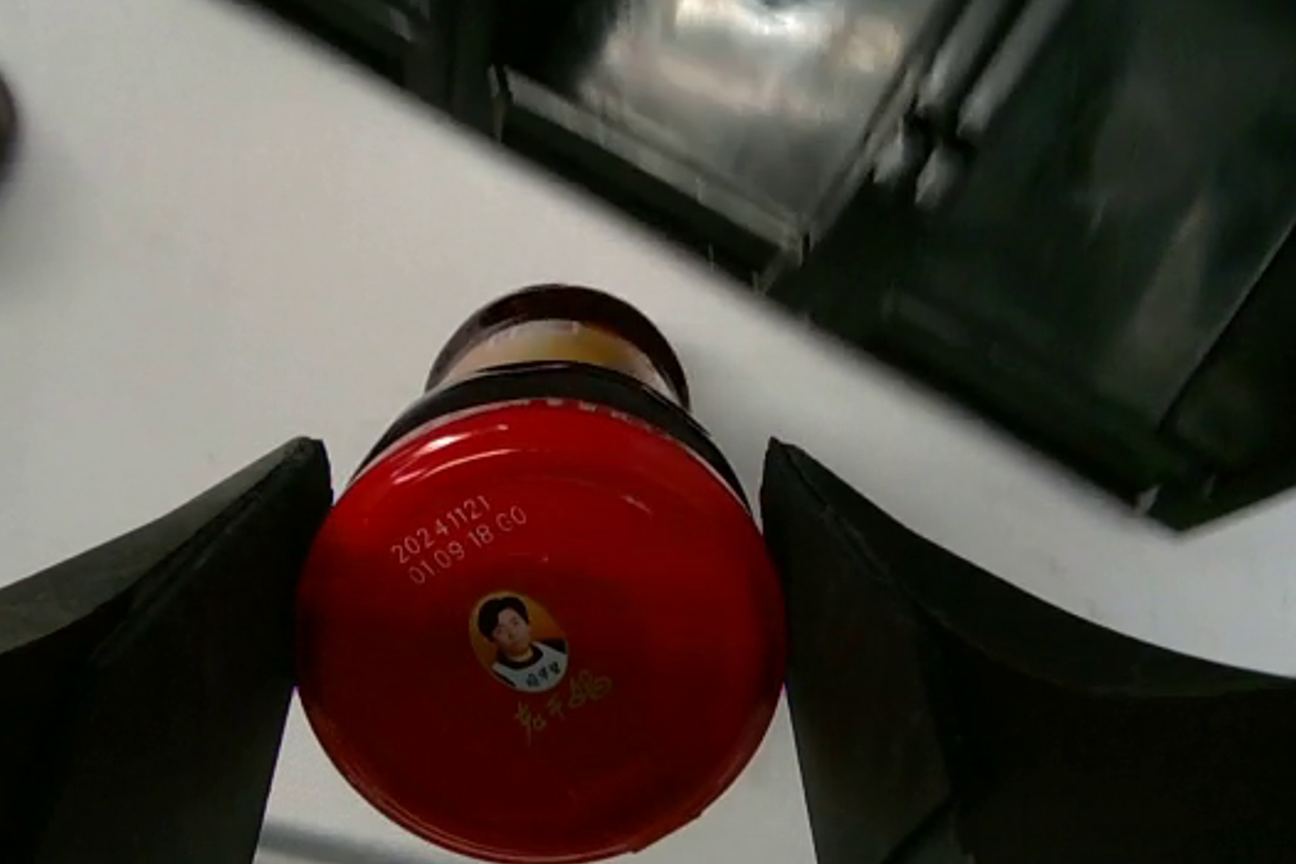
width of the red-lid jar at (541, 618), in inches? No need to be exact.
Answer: about 2 inches
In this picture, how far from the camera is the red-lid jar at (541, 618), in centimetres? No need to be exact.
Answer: about 12 centimetres
